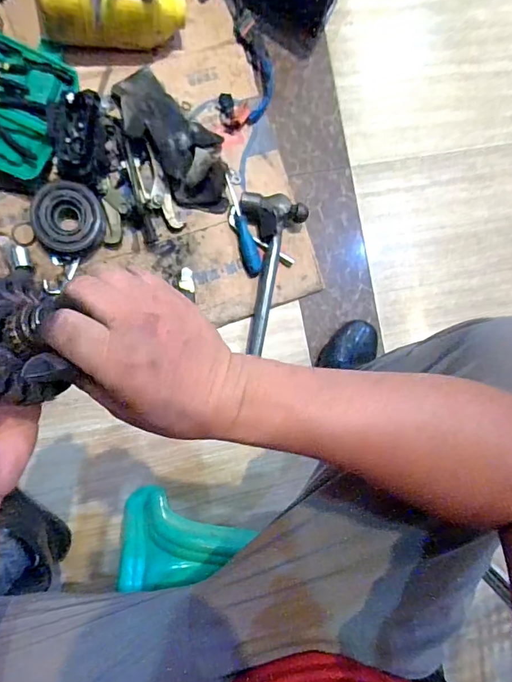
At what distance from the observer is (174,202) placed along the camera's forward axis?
30.95 inches

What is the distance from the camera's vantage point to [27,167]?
2.385ft

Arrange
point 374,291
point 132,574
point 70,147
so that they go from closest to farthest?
point 132,574 < point 70,147 < point 374,291

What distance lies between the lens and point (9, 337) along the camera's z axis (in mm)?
253

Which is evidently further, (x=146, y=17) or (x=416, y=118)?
(x=416, y=118)

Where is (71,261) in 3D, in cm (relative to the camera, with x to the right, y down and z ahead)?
(-31.8, -12.7, 74.3)

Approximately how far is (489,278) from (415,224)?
18.8 cm

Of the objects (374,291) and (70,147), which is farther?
(374,291)

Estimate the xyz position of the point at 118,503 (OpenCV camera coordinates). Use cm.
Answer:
(-24.4, 29.0, 69.7)

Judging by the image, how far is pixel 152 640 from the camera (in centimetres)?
34.7

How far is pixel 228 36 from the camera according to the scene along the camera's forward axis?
2.788 ft

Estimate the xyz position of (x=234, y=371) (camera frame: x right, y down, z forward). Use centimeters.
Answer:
(-1.4, 2.1, 26.1)

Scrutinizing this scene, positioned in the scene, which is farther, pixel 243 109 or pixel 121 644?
pixel 243 109

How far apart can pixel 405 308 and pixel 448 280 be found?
0.333 feet

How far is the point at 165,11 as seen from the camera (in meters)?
0.753

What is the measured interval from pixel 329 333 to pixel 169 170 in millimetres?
402

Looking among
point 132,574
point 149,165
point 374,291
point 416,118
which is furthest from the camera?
point 416,118

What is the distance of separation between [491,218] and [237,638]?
0.914 metres

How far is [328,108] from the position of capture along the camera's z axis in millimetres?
897

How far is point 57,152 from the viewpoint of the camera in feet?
2.295

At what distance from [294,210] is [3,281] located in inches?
23.42

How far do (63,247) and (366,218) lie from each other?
0.558 meters

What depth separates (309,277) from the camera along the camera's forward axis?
0.828 meters
